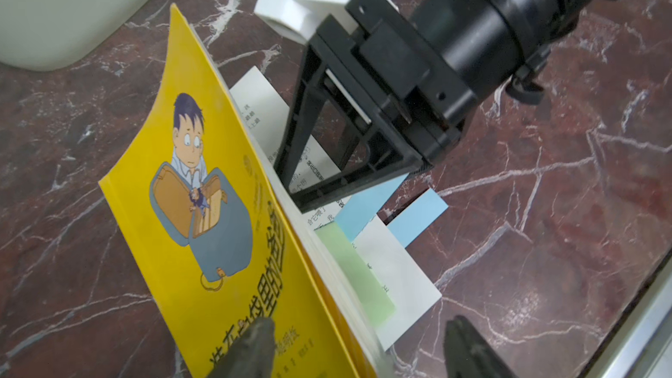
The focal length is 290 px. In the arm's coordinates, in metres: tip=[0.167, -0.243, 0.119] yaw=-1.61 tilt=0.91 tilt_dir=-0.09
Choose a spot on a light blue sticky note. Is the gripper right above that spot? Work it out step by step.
Light blue sticky note: pixel (426, 208)
Spot straight below the gripper: (346, 319)
Offset right in the picture: about 0.062 m
Offset up in the picture: about 0.071 m
Picture right, in the arm's axes = (cos(yaw), sin(yaw)) = (cos(-1.61), sin(-1.61)) = (-0.039, -0.999)
Picture up, in the arm's axes = (-sin(yaw), cos(yaw)) = (0.999, -0.039)
Move = offset right * picture right + offset up * picture up = 0.062 * (-0.039, -0.999) + 0.071 * (0.999, -0.039) = (0.069, -0.065) m
New position = tip + move = (0.167, -0.243) + (0.069, -0.065) = (0.236, -0.308) m
Distance to move = sqrt(0.069^2 + (-0.065)^2) = 0.095 m
Lined up (within 0.02 m)? 0.095 >= 0.02, so no
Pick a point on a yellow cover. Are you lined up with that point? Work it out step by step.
Yellow cover: pixel (207, 232)
Spot straight below the gripper: (346, 319)
Offset right in the picture: about -0.082 m
Offset up in the picture: about 0.043 m
Picture right, in the arm's axes = (cos(yaw), sin(yaw)) = (cos(-1.61), sin(-1.61)) = (-0.039, -0.999)
Picture up, in the arm's axes = (-sin(yaw), cos(yaw)) = (0.999, -0.039)
Move = offset right * picture right + offset up * picture up = -0.082 * (-0.039, -0.999) + 0.043 * (0.999, -0.039) = (0.046, 0.080) m
New position = tip + move = (0.167, -0.243) + (0.046, 0.080) = (0.213, -0.163) m
Distance to move = sqrt(0.046^2 + 0.080^2) = 0.092 m
Lined up (within 0.02 m)? 0.092 >= 0.02, so no
